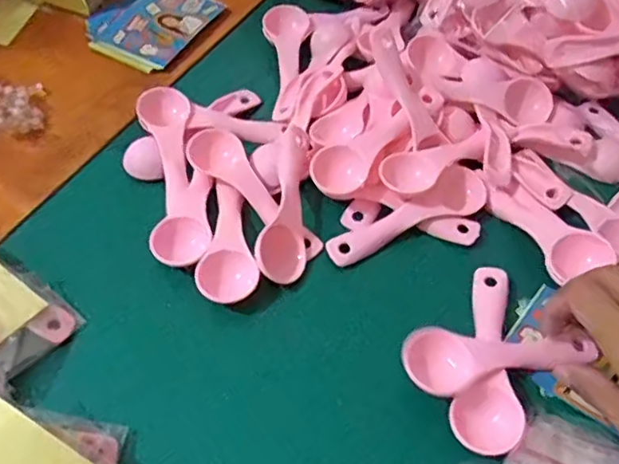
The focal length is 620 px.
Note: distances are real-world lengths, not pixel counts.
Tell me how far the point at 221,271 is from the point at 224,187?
0.209 feet

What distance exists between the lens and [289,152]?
408mm

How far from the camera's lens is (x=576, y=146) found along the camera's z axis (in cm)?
41.8

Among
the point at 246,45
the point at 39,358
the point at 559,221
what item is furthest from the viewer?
the point at 246,45

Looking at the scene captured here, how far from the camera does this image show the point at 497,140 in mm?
412

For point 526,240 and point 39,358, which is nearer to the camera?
point 39,358

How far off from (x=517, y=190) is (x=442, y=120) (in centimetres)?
7.0

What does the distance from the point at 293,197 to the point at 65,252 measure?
0.480 ft

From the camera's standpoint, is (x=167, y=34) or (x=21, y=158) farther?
(x=167, y=34)

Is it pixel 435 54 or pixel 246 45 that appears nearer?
pixel 435 54

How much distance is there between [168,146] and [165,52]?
0.11 metres

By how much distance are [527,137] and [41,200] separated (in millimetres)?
331

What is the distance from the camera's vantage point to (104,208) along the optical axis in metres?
0.41

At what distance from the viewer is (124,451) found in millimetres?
316

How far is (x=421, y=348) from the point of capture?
326mm

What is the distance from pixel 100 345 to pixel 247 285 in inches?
3.58

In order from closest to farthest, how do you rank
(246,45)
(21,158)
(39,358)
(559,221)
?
(39,358) < (559,221) < (21,158) < (246,45)

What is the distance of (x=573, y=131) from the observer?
424 mm

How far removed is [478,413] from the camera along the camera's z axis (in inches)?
12.38

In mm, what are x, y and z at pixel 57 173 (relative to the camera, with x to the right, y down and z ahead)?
(-170, -40, 419)

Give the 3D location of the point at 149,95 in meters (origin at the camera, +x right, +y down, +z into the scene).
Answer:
(-0.113, -0.096, 0.438)

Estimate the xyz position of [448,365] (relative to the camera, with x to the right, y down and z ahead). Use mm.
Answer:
(73, 70, 323)

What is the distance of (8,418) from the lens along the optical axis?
287mm
